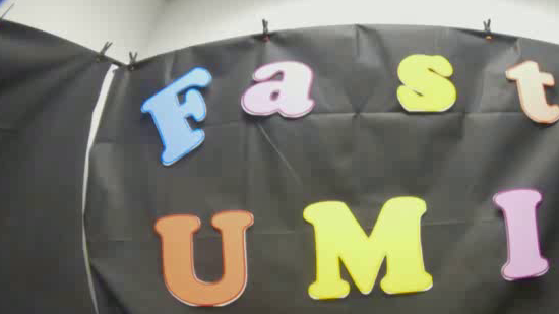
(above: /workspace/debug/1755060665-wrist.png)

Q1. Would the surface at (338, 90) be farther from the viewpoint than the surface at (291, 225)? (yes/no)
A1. yes

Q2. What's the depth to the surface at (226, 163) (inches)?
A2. 42.5 in.

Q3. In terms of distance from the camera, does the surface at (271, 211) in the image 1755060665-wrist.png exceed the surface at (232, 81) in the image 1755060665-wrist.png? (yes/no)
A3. no

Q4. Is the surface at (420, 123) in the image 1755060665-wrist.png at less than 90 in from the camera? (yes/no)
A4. yes

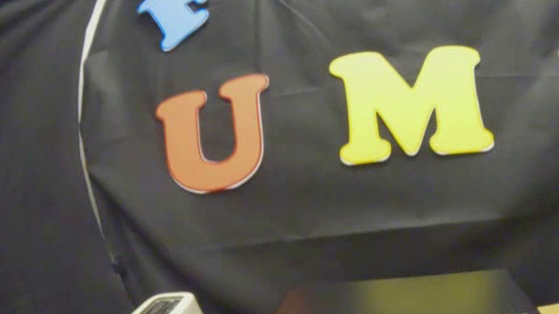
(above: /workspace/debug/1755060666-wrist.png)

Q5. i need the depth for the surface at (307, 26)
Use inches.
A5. Around 32.3 in.

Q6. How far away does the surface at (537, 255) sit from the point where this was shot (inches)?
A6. That's 21.7 in.

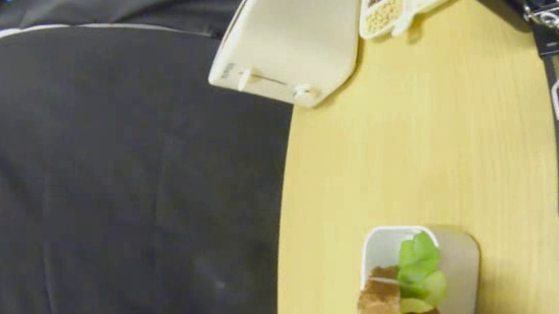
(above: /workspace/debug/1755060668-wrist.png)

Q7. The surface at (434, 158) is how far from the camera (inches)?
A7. Depth: 9.5 in.

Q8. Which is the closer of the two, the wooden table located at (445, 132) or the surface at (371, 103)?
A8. The wooden table located at (445, 132) is nearer.

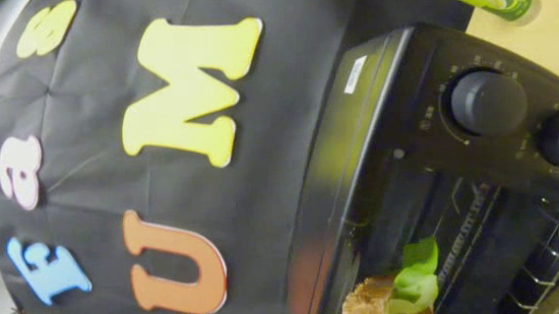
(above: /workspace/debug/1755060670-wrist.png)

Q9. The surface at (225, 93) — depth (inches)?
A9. It's 26.9 in away.

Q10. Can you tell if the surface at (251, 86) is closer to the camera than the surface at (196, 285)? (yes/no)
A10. yes

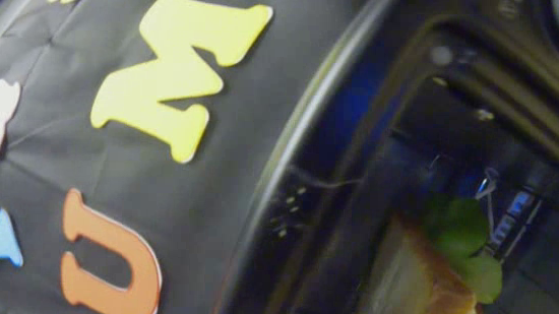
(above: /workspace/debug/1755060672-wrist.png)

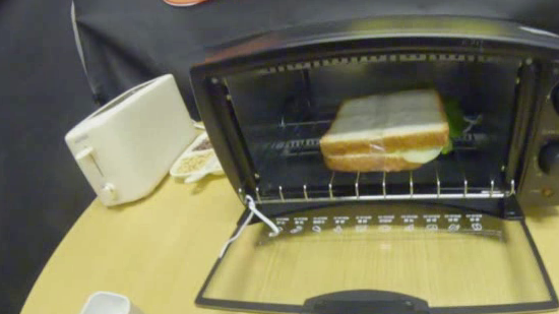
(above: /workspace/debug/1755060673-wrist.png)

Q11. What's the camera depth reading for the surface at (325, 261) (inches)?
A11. Its depth is about 10.2 in.

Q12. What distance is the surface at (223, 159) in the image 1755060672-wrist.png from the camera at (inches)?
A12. Approximately 23.5 in.

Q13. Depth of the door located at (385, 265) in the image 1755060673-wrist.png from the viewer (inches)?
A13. 9.3 in or so.

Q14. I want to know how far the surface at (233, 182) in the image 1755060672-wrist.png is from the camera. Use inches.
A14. Depth: 23.3 in.

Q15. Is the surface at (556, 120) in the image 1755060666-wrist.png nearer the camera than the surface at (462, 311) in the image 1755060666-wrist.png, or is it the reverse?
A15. The closer one is the surface at (462, 311) in the image 1755060666-wrist.png.

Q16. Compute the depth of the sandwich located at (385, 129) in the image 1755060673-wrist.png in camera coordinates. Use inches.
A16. Looks like 10.0 in.

